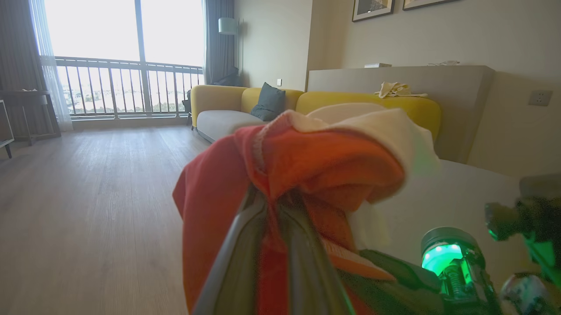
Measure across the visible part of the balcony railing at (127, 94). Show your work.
Real size ≈ 75.3 cm
Edges: (127, 115), (129, 60)
Size in the image = √((129 - 127)² + (115 - 60)²) = 55 px
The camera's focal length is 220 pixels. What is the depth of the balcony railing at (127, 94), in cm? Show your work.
Depth = focal length × real size / size in the image = 220 × 75.3 / 55 = 301.2 cm
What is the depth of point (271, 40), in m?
2.73
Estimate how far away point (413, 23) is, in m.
1.65
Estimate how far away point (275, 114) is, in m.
2.09
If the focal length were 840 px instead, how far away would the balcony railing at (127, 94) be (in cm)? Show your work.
Depth = focal length × real size / size in the image = 840 × 75.3 / 55 = 1150.0 cm
